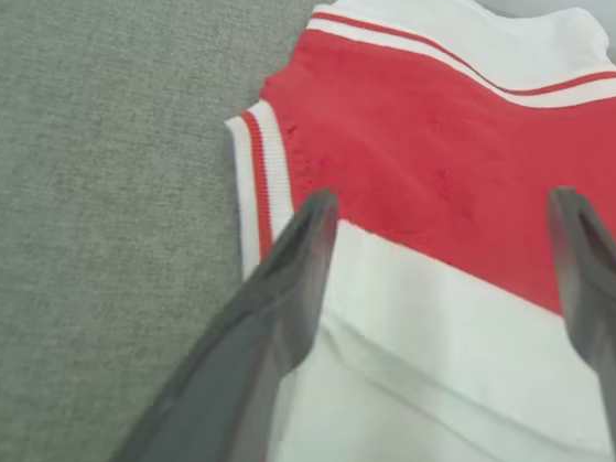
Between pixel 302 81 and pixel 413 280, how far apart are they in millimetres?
86

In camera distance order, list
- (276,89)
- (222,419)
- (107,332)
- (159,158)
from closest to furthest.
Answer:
(222,419) → (107,332) → (159,158) → (276,89)

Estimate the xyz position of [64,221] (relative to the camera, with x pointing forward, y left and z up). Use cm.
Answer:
(14.7, 5.9, 0.3)

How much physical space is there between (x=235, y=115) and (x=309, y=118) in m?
0.024

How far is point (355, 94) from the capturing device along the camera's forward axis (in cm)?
20.1

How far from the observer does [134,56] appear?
0.601 feet

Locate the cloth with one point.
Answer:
(435, 323)

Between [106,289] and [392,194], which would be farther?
[392,194]

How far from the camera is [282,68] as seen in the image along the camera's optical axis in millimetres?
199

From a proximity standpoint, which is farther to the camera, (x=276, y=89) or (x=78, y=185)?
(x=276, y=89)

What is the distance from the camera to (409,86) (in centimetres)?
20.7

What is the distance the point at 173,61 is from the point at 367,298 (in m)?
0.102

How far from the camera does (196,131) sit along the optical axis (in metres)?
0.172

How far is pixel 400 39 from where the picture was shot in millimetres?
221

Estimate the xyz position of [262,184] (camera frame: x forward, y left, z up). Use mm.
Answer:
(167, 13, 14)

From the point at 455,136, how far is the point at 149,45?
0.110 metres

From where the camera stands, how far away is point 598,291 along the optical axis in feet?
0.254

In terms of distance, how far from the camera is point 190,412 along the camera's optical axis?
0.071m
